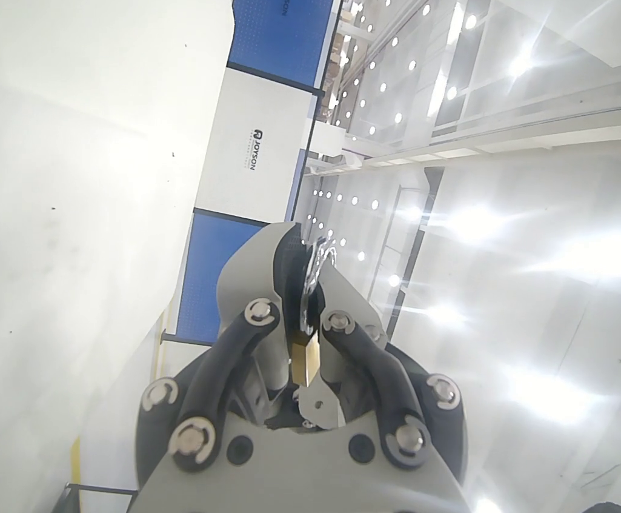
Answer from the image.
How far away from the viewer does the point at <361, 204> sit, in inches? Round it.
Approx. 242 in
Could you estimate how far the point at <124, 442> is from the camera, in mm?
Approx. 2624 mm
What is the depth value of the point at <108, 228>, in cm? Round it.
Approx. 26 cm
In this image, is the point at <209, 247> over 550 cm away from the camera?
No
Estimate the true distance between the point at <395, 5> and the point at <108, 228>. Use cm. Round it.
Approx. 697 cm
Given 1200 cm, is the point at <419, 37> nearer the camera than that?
Yes
